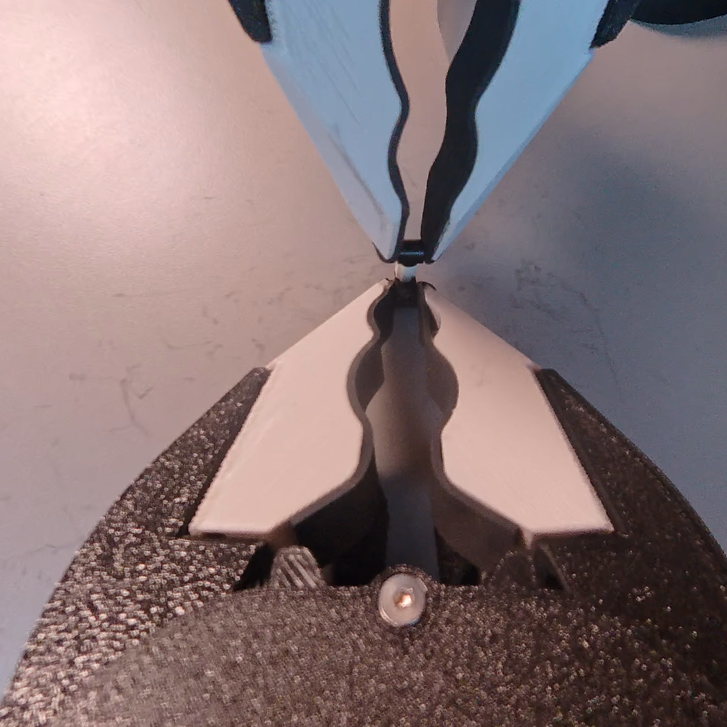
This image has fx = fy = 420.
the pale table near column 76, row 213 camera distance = 6.1 inches
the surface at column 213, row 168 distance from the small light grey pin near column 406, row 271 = 3.3 inches
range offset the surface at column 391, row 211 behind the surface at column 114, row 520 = 1.1 inches
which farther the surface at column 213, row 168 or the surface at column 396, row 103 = The surface at column 213, row 168
